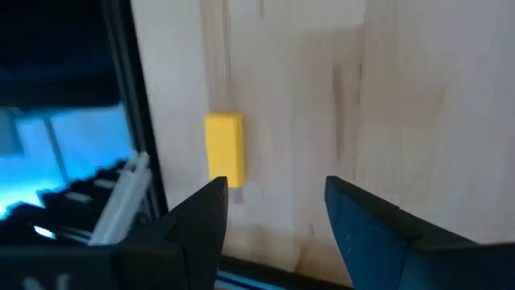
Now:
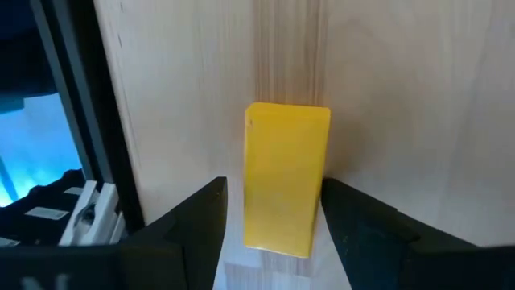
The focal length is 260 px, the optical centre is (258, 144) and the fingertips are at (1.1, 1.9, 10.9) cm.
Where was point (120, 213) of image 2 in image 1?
[148, 169]
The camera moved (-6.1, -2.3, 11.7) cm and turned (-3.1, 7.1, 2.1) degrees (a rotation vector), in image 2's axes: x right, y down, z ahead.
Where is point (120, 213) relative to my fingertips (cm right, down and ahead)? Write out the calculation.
Match in image 1: (148, 169)
Lens distortion: small
Corrected for the turn = (148, 169) rotated by (3.1, -7.1, -2.1) degrees = (109, 161)
Shift in y = 161 − 213 = -52 px
Pixels from centre = 161 − 144 = 17 px
Depth = (focal length × move down − pixels from centre × move ahead) / shift = (260 × (-2.3) − 17 × 11.7) / (-52) = (-598 − 198.9) / (-52) = -796.9 / (-52) = 15.3 cm
Right of the camera = (x − centre x) × depth / focal length = (120 − 258) × 15.3 / 260 = -8.1 cm
Down from the camera = (y − centre y) × depth / focal length = (213 − 144) × 15.3 / 260 = 4.1 cm
Offset = (right, down, depth) − fingertips = (-8.1, 4.1, 15.3) − (1.1, 1.9, 10.9) = (-9.2, 2.2, 4.4) cm
If I closed now, would that point be between the fingertips? no
